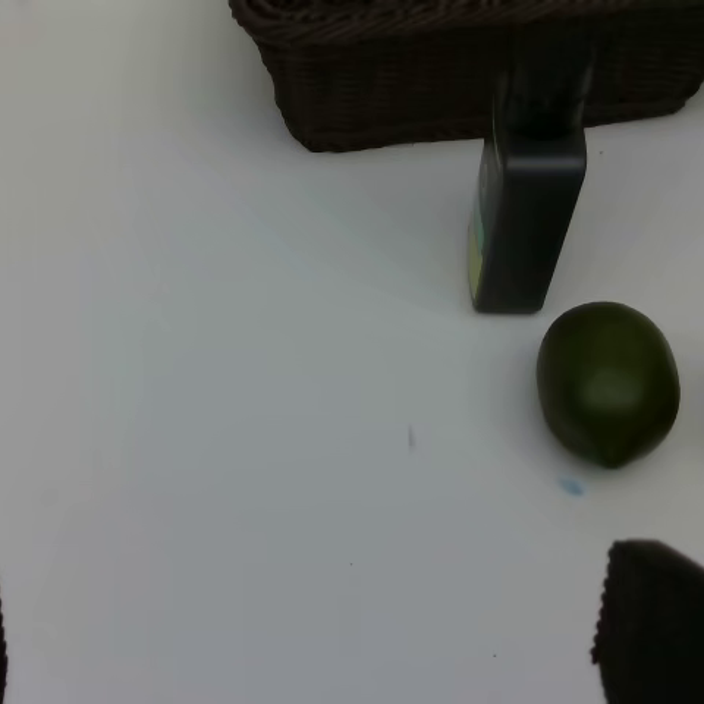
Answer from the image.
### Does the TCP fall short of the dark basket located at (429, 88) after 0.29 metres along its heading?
yes

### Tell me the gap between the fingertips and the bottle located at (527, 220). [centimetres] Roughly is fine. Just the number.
30

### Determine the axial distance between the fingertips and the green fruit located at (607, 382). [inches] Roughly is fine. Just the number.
9

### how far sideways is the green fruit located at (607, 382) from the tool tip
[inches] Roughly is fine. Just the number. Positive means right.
5

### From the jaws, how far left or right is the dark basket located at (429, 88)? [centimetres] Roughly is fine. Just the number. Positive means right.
8

